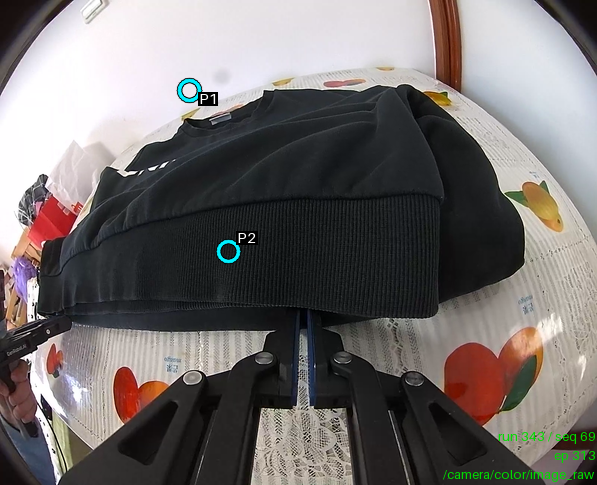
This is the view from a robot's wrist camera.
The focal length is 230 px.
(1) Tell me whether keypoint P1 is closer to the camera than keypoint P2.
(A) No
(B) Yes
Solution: A
